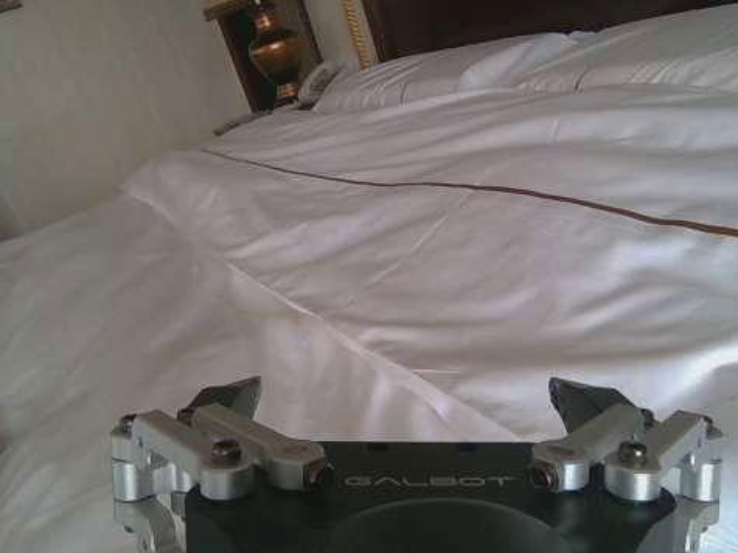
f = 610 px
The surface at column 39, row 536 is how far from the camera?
38 cm
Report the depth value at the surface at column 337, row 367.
50 cm
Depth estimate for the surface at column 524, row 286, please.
40 cm
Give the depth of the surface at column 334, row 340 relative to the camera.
54 cm
